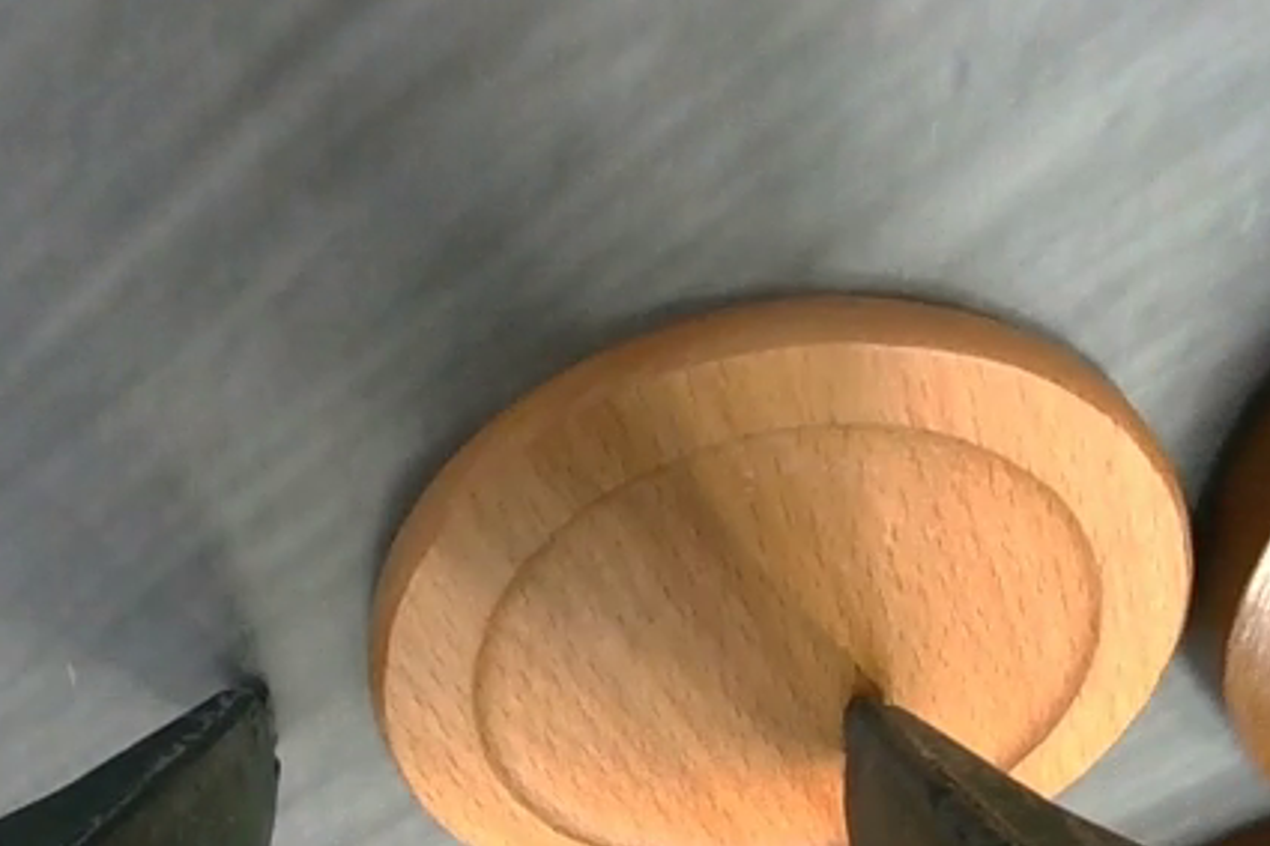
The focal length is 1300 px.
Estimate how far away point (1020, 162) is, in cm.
11.1
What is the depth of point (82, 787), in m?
0.110
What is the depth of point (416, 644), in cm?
13.4
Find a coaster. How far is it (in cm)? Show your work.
Location: (826, 500)
Endpoints: (404, 770), (1144, 425)
Size in the image = sqrt((1144 - 404)**2 + (770 - 425)**2) = 816 px
Real size ~ 8.5 cm
Depth = focal length * real size / size in the image = 1300 * 8.5 / 816 = 13.5 cm
